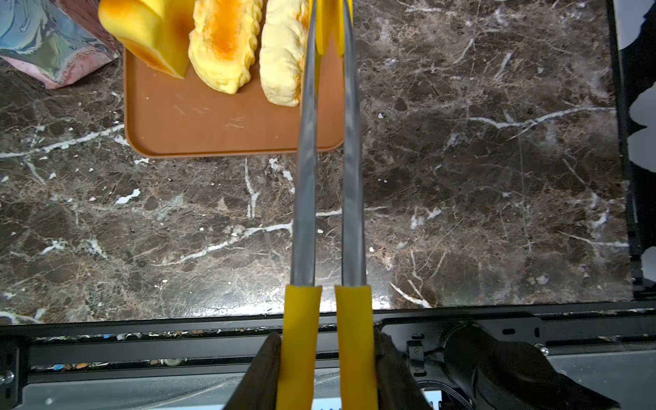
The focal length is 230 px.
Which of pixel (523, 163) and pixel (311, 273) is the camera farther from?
pixel (523, 163)
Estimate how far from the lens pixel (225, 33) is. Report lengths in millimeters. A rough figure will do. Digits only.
245
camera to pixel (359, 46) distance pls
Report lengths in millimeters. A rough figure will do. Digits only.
299
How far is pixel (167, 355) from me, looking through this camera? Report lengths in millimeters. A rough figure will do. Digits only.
272
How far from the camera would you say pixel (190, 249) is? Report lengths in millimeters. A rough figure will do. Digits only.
278
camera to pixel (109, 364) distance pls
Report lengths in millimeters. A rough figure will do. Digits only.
274
